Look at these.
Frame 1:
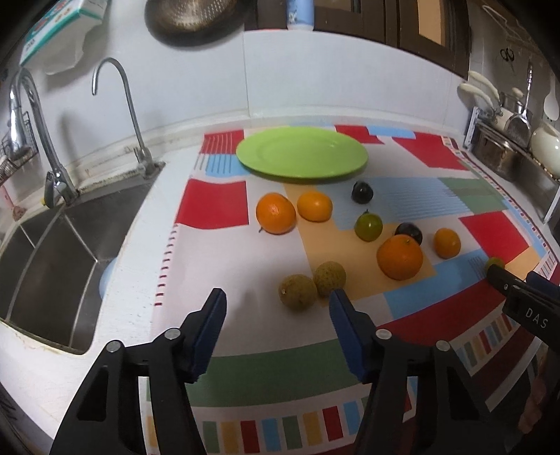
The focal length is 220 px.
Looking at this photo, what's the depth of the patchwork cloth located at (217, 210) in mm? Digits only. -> 243
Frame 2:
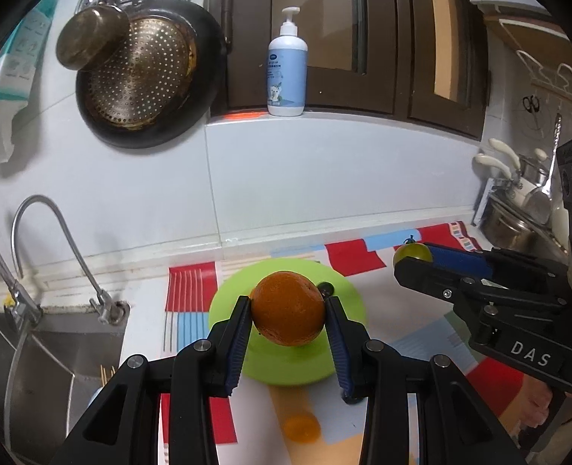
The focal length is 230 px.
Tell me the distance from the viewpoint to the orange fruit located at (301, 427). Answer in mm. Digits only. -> 164
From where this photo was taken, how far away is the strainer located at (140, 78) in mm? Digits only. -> 188
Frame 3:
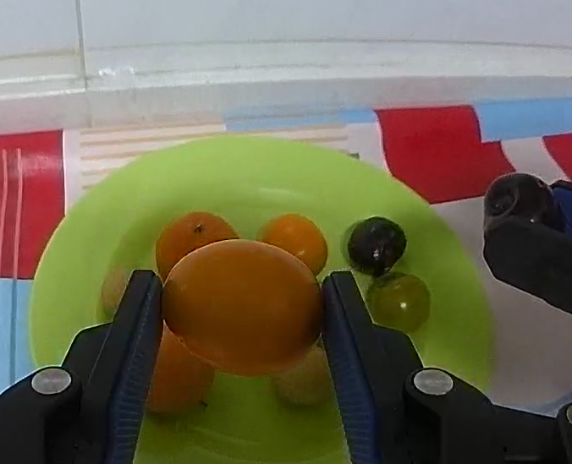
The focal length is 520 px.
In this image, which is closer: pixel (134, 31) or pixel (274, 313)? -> pixel (274, 313)
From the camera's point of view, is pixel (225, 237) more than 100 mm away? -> Yep.
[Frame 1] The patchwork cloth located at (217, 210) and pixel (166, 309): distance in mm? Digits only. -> 132
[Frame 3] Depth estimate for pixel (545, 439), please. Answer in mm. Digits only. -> 72
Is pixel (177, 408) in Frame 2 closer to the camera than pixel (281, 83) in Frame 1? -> Yep.
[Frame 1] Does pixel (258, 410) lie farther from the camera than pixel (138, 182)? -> Nope.
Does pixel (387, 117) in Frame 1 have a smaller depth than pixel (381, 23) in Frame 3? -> Nope.
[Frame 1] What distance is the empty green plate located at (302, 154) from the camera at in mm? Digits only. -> 336
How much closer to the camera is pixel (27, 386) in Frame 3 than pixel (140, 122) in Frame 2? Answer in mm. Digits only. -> 149
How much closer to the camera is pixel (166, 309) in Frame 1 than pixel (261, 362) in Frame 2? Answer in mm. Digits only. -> 96
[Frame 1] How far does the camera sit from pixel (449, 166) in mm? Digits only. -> 345
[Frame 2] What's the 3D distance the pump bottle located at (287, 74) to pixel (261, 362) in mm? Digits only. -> 382
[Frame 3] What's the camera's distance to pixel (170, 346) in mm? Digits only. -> 191
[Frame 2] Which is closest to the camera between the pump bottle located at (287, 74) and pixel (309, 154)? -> pump bottle located at (287, 74)
